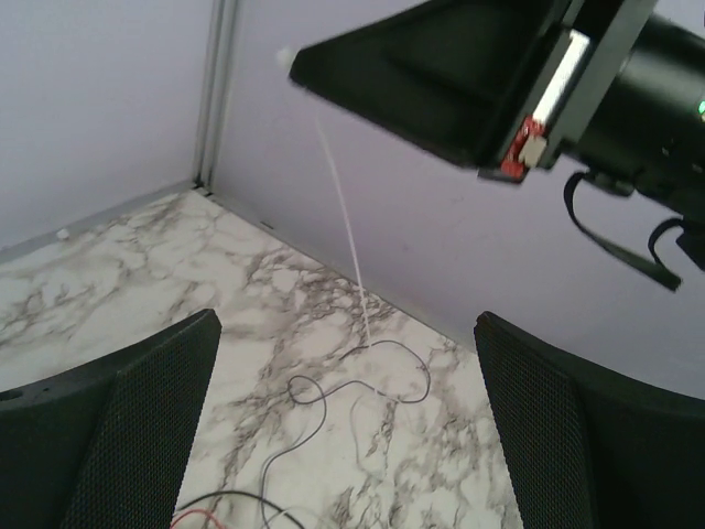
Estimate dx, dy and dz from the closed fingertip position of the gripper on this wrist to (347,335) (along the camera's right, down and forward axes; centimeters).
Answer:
(0.0, 8.0, 45.9)

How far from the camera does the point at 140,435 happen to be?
0.096 meters

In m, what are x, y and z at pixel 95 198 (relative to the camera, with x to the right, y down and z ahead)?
(-0.391, -0.102, 0.651)

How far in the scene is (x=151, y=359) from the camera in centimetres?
10.1

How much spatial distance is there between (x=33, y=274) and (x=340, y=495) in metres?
0.444

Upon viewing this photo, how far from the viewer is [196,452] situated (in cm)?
41.9

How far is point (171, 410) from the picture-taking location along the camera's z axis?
11.1 centimetres

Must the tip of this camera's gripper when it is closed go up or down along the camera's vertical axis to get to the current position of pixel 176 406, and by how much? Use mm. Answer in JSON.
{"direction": "down", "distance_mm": 20}

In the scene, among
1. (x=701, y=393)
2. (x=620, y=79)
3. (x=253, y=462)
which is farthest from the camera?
(x=701, y=393)

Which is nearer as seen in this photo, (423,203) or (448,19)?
(448,19)

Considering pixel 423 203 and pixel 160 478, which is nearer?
pixel 160 478

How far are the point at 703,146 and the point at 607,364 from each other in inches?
24.50

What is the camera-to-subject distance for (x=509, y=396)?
4.64 inches

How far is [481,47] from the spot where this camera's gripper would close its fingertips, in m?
0.114

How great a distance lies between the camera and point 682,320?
1.969 feet

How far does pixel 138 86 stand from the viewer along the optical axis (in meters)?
0.619

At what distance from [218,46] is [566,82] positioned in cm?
69.0

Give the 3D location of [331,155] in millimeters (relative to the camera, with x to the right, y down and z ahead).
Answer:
(-35, -183, 718)

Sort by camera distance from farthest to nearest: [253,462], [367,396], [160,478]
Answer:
[367,396] → [253,462] → [160,478]

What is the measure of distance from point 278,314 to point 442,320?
313 millimetres

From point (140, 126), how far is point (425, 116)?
2.060 ft

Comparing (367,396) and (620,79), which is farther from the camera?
(367,396)

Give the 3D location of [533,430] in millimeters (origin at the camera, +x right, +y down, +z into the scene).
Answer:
(44, 40, 103)

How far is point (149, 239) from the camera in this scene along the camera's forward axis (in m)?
0.633

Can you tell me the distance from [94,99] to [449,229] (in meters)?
0.538

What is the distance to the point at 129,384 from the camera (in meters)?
0.091

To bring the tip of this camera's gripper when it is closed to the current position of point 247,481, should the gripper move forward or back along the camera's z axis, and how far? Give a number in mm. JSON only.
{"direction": "forward", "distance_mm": 264}
